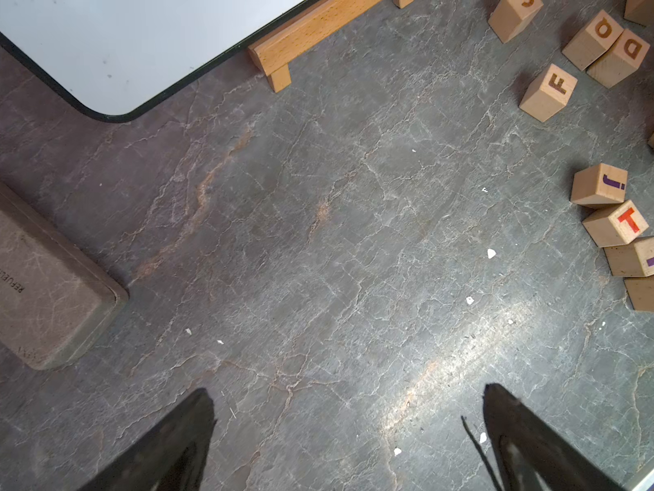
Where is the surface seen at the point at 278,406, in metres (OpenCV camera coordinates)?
(-0.042, 0.132, 0.247)

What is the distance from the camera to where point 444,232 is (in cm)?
26.0

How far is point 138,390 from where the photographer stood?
0.821 ft

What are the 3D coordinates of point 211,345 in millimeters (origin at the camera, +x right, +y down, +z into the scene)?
(-101, 82, 253)

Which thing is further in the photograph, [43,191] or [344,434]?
[43,191]

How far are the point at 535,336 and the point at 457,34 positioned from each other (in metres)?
0.30

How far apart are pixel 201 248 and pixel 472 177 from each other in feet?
0.88

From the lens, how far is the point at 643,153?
0.870 feet

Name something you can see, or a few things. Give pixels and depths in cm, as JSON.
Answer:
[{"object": "eraser", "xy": [31, 275], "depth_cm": 22.6}]

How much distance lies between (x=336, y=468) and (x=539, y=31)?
45.8 centimetres

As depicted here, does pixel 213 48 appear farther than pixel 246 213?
No

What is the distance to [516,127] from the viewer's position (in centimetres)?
26.9

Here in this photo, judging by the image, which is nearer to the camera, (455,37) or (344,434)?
(344,434)

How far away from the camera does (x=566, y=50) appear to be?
0.890 feet

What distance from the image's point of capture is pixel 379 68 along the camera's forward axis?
27.6 centimetres

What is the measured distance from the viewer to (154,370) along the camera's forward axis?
0.25 metres

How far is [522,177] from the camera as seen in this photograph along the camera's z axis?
0.866ft

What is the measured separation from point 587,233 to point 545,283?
69 mm
